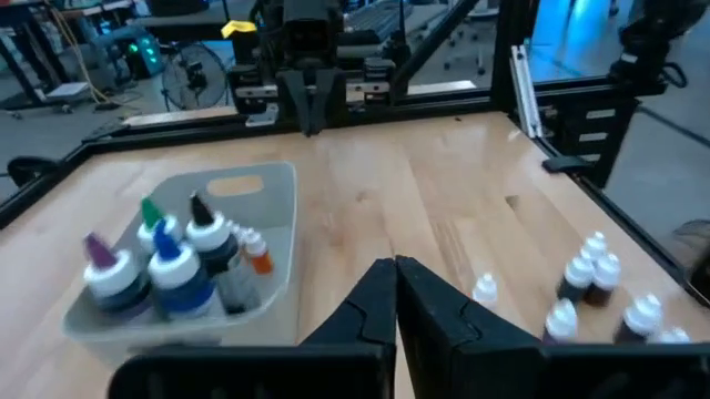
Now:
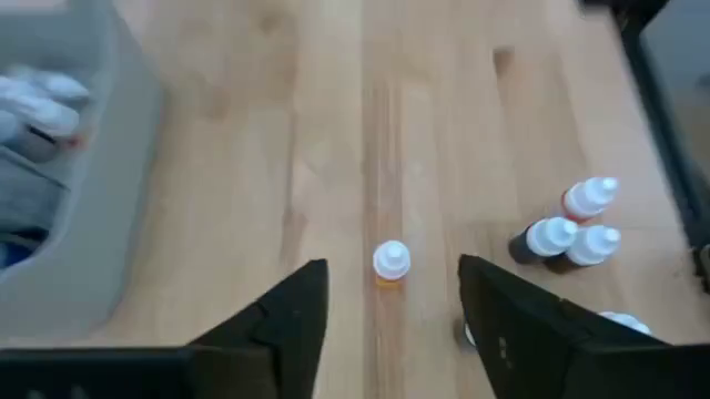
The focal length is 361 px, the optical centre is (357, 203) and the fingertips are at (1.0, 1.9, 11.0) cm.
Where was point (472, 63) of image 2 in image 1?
[494, 205]
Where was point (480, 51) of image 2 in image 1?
[498, 199]
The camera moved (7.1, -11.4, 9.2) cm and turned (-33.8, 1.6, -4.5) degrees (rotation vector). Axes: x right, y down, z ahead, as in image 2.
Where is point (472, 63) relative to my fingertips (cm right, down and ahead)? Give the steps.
In image 1: (494, 205)
Lens distortion: small
With the camera's turn undone = (494, 205) rotated by (33.8, -1.6, 4.5) degrees = (515, -20)
Parallax in y = -20 - 63 = -83 px
Pixels from centre = -20 - 203 = -223 px
Depth = (focal length * move down - pixels from centre * move ahead) / parallax = (361 * (-11.4) - (-223) * 9.2) / (-83) = (-4115.4 - (-2051.6)) / (-83) = -2063.8 / (-83) = 24.9 cm
Right of the camera = (x - centre x) * depth / focal length = (472 - 357) * 24.9 / 361 = 7.9 cm
Down from the camera = (y - centre y) * depth / focal length = (63 - 203) * 24.9 / 361 = -9.7 cm
From the fingertips = (right, down, depth) - fingertips = (7.9, -9.7, 24.9) - (1.0, 1.9, 11.0) = (6.9, -11.6, 13.9) cm
Between the fingers? no
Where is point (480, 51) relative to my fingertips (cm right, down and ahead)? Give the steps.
In image 1: (498, 199)
Lens distortion: small
With the camera's turn undone = (498, 199) rotated by (33.8, -1.6, 4.5) degrees = (522, -28)
Parallax in y = -28 - 51 = -79 px
Pixels from centre = -28 - 203 = -231 px
Depth = (focal length * move down - pixels from centre * move ahead) / parallax = (361 * (-11.4) - (-231) * 9.2) / (-79) = (-4115.4 - (-2125.2)) / (-79) = -1990.2 / (-79) = 25.2 cm
Right of the camera = (x - centre x) * depth / focal length = (480 - 357) * 25.2 / 361 = 8.6 cm
Down from the camera = (y - centre y) * depth / focal length = (51 - 203) * 25.2 / 361 = -10.6 cm
From the fingertips = (right, down, depth) - fingertips = (8.6, -10.6, 25.2) - (1.0, 1.9, 11.0) = (7.6, -12.5, 14.2) cm
Between the fingers? no
